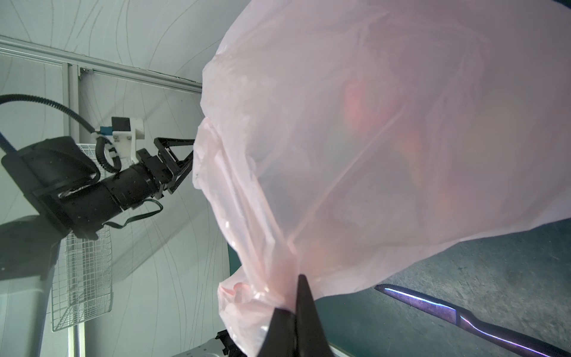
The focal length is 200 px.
Give me the direct distance from the surface at 58,335 to the surface at 132,30.
The distance separating the surface at 58,335 and the surface at 132,30 is roughly 71.2 centimeters.
Give me the direct distance from the surface at 163,47 to the surface at 147,313.
The distance separating the surface at 163,47 and the surface at 147,313 is roughly 73.1 centimeters.
Give me the direct distance from the surface at 501,325 to the surface at 127,280.
The distance separating the surface at 501,325 and the surface at 127,280 is roughly 77.2 centimeters.
The surface at 147,313 is it farther from camera than the surface at 58,335? Answer yes or no.
yes
Depth to the surface at 235,72, please.
The estimated depth of the surface at 235,72 from the camera is 13.2 centimeters.
Please report the distance between the lens and the surface at 163,47.
The camera sees the surface at 163,47 at a depth of 60.2 centimeters.
Depth to the surface at 132,30, please.
The camera sees the surface at 132,30 at a depth of 52.4 centimeters.
Could you estimate how far the surface at 501,325 is from the camera?
Along the camera's viewing axis, the surface at 501,325 is 21.6 centimeters out.
